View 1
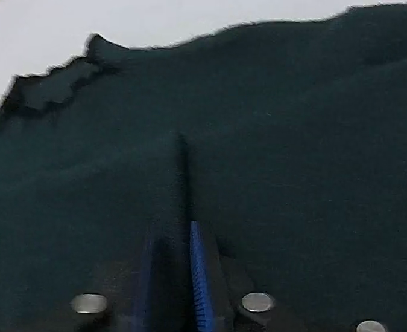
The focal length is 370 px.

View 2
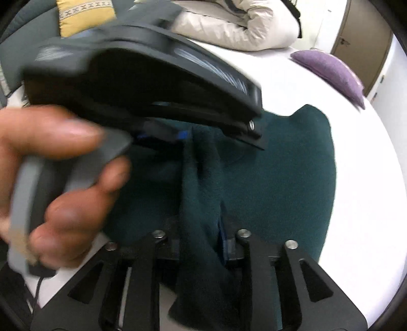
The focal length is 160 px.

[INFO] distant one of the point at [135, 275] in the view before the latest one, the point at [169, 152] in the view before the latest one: The point at [169, 152] in the view before the latest one
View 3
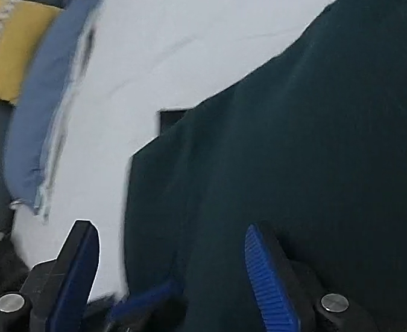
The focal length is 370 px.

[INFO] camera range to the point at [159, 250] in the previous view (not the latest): 73 millimetres
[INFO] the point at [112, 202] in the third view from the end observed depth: 153 millimetres
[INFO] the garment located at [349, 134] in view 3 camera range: 155 millimetres
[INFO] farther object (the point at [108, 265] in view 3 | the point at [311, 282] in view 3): The point at [108, 265] in view 3
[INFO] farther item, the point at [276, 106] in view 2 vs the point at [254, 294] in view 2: The point at [276, 106] in view 2
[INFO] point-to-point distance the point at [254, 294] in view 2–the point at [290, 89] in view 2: 397 millimetres
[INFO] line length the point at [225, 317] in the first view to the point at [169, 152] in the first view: 82 millimetres
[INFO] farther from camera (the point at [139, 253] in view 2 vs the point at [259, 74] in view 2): The point at [259, 74] in view 2
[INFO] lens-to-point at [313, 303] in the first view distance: 106 millimetres
